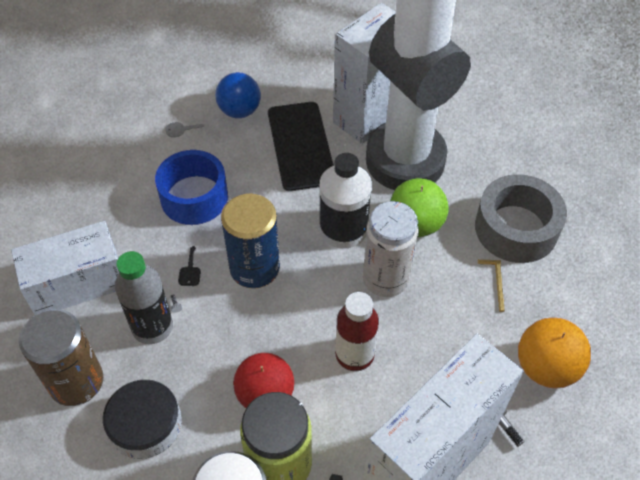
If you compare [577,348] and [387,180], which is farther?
[387,180]

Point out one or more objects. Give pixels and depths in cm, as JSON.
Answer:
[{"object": "hex key", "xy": [498, 280], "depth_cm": 104.6}, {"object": "box", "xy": [359, 77], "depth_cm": 108.8}]

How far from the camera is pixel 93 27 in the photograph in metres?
1.329

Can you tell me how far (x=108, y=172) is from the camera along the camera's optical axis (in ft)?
3.788

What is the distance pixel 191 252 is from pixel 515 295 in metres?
0.426

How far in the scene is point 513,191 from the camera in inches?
43.07

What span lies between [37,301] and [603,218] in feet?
2.468

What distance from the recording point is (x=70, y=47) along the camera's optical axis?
130.1 centimetres

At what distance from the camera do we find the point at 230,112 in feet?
3.867

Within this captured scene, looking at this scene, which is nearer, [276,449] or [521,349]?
[276,449]

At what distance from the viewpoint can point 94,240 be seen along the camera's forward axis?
1002mm

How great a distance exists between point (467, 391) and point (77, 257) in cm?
50.6

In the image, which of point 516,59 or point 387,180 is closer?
point 387,180

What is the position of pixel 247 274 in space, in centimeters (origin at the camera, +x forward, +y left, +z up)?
(101.3, 9.1, -4.3)

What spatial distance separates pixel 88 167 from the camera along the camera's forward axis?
1.160 meters

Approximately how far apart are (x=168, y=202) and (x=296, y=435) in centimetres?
40.2

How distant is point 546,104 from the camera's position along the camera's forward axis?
1233mm

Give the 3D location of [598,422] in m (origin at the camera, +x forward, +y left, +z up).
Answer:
(0.944, -0.324, -0.213)
